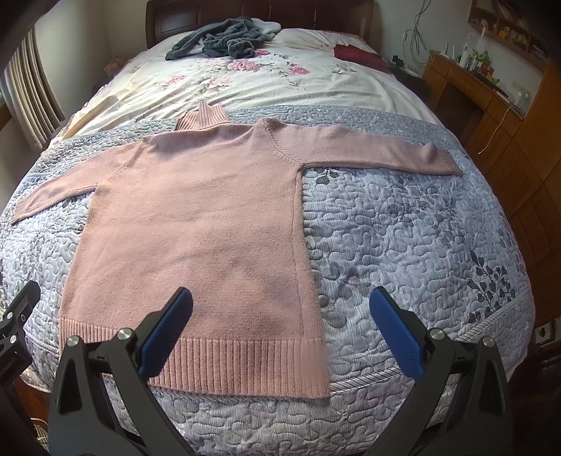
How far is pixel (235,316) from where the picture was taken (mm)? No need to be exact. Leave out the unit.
248
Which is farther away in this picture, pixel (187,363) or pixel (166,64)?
pixel (166,64)
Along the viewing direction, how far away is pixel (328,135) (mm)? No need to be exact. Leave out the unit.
438
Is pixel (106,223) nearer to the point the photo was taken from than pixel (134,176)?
Yes
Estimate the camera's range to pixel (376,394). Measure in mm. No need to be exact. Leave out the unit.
198
